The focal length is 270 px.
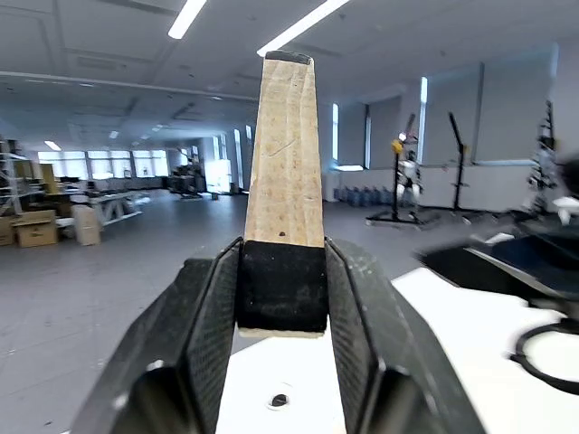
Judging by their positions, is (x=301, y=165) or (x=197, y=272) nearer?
(x=197, y=272)

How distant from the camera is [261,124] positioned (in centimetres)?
12.6

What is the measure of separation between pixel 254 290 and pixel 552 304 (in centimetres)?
16.3

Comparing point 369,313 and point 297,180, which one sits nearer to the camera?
point 369,313

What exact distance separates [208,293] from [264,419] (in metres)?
0.438

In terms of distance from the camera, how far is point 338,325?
76 millimetres

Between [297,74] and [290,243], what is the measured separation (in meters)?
0.106

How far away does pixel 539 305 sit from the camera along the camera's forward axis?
0.485 ft

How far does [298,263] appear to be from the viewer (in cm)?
9.2

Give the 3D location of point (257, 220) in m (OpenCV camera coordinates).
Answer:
(-0.012, -0.004, 0.098)

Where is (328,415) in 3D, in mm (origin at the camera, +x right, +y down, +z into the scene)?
(58, 276, 411)

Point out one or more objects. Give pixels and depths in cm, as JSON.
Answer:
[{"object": "leg", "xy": [285, 154], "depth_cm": 11.8}]

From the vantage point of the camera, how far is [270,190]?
0.346ft

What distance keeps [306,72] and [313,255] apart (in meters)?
0.111

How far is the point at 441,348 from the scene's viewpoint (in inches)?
2.24

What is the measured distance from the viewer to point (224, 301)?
7.4cm

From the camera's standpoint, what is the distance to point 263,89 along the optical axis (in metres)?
0.140
